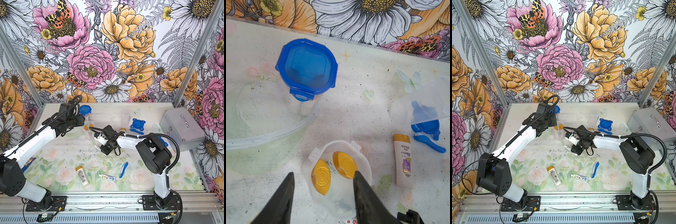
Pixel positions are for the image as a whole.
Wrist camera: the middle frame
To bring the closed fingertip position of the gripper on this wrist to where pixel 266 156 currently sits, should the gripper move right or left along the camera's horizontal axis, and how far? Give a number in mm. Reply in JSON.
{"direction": "left", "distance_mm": 137}

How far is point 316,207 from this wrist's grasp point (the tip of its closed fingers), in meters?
0.209

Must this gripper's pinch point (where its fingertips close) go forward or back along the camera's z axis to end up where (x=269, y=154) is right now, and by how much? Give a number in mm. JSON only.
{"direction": "forward", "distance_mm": 153}

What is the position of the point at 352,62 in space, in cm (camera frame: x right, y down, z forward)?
(4.5, -14.9, 40.2)

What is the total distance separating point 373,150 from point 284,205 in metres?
0.296

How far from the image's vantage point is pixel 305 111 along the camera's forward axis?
29.3 centimetres

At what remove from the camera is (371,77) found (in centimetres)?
41.0

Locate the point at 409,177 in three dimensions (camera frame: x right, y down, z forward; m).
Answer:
(0.167, 0.144, 0.319)

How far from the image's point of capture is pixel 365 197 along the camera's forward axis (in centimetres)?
7.4

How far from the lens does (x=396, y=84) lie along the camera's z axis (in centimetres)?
43.7

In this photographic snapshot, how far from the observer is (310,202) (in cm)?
25.3

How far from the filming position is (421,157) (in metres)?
0.386

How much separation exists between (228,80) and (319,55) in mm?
230

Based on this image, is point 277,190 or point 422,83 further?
point 422,83

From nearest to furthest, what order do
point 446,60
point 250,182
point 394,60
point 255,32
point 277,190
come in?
1. point 277,190
2. point 250,182
3. point 255,32
4. point 394,60
5. point 446,60

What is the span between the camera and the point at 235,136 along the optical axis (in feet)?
0.772

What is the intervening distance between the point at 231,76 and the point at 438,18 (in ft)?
1.989

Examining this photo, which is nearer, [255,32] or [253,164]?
[253,164]

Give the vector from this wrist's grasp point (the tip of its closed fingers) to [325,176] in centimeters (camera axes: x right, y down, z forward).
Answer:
(-0.8, 3.0, 6.7)

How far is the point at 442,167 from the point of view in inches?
15.85

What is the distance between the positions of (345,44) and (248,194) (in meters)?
0.442

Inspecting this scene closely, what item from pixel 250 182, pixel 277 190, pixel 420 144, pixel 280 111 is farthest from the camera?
pixel 420 144

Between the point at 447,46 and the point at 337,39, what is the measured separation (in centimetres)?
44.7

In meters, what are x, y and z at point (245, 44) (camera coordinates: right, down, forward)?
(-0.239, -0.163, 0.295)

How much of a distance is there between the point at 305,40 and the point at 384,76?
318 millimetres

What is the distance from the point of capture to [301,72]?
168 mm
